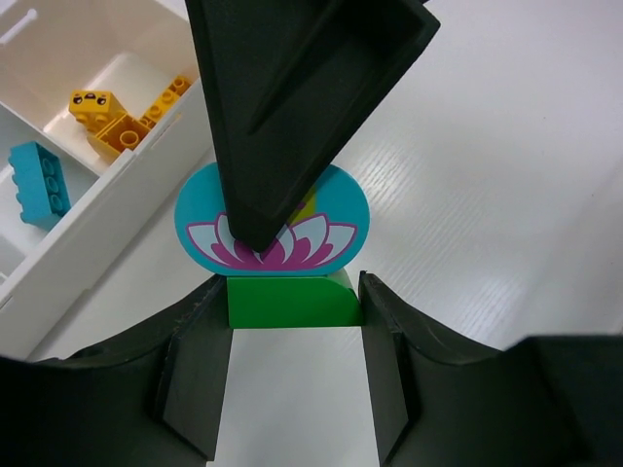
> Tell me if pixel (108, 161) is beyond 0.23 meters from the camera. Answer yes or no.
Yes
> Tell me the distance from the viewpoint to pixel (265, 288). (Unit: metres) Round it. Number only.
0.13
> How long would a straight line from pixel (170, 437) to pixel (286, 122) be, in metres? Round it. Number only.
0.08
> What's the range from the camera to pixel (194, 377), in metres? Round it. Number only.
0.10
> Let me check the distance from pixel (194, 377) to pixel (289, 309). (Unit: metres) Round it. Number only.
0.04
